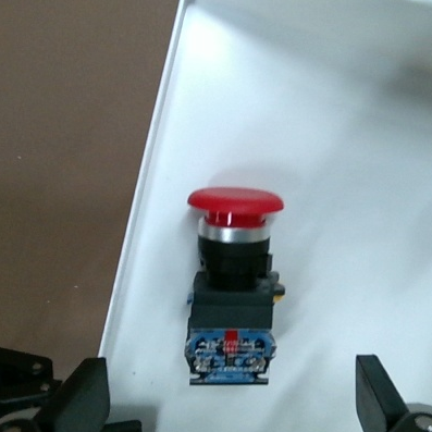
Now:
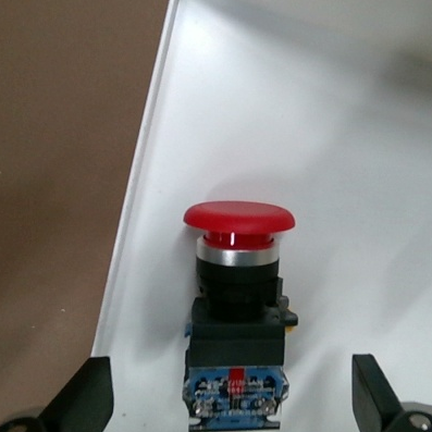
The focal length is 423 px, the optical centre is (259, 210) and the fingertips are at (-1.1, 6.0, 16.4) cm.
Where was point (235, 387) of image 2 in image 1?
[230, 347]
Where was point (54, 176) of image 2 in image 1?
[69, 162]
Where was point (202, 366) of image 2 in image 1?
[202, 327]
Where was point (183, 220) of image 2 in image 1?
[187, 202]
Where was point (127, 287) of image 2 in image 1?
[138, 260]
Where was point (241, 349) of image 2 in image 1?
[236, 314]
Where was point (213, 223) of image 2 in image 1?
[213, 205]
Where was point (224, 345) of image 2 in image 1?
[221, 310]
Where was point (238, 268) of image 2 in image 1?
[234, 244]
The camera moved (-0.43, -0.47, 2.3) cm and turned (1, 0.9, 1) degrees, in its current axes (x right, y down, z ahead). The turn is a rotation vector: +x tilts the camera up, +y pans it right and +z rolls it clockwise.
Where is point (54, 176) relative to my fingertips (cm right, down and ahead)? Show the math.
In image 1: (69, 162)
Lens distortion: small
Without the rotation = (69, 162) rotated by (-1, -0.9, -1) degrees = (61, 173)
Disparity in x = 61 - 54 = 7 px, too small to triangulate
Estimated depth ~ 30.2 cm
Right of the camera = (x - centre x) * depth / focal length = (54 - 259) * 30.2 / 423 = -14.6 cm
Down from the camera = (y - centre y) * depth / focal length = (176 - 210) * 30.2 / 423 = -2.4 cm
From the fingertips = (right, down, depth) - fingertips = (-14.6, -2.4, 30.2) - (-1.1, 6.0, 16.4) = (-13.5, -8.4, 13.8) cm
Between the fingers? no
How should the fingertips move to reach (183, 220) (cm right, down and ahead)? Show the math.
In image 1: (187, 202)
Lens distortion: small
Without the rotation = (187, 202) rotated by (-1, -0.9, -1) degrees = (180, 211)
Disparity in y = 211 - 220 = -9 px, too small to triangulate
Estimated depth ~ 16.4 cm
Right of the camera = (x - centre x) * depth / focal length = (183 - 259) * 16.4 / 423 = -2.9 cm
Down from the camera = (y - centre y) * depth / focal length = (220 - 210) * 16.4 / 423 = 0.4 cm
From the fingertips = (right, down, depth) - fingertips = (-2.9, 0.4, 16.4) - (-1.1, 6.0, 16.4) = (-1.8, -5.6, 0.0) cm
Between the fingers? no
